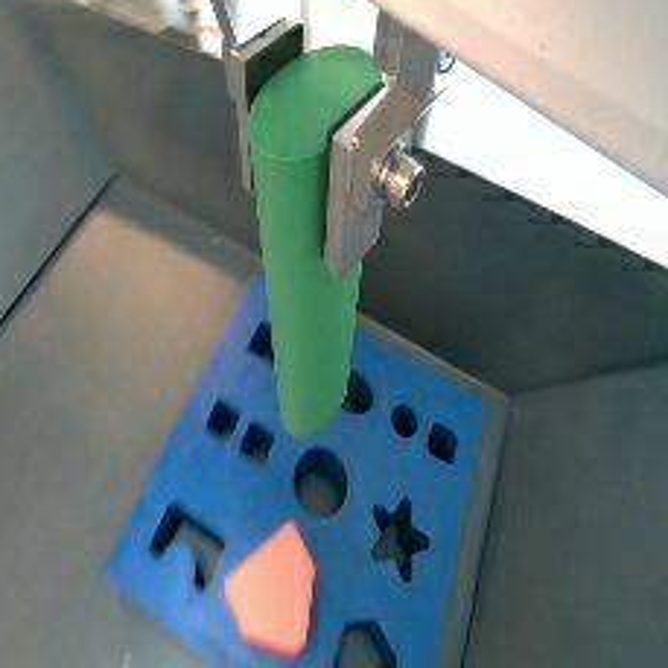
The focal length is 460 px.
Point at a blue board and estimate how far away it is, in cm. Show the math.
Pixel: (377, 497)
Edge pixels: (169, 439), (450, 579)
Size in pixels = sqrt((450 - 169)**2 + (579 - 439)**2) = 314 px
Actual size ~ 23.0 cm
Depth = focal length * actual size / size in pixels = 460 * 23.0 / 314 = 33.7 cm
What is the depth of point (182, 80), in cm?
44.8
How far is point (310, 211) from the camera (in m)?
0.131
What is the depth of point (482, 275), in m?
0.404
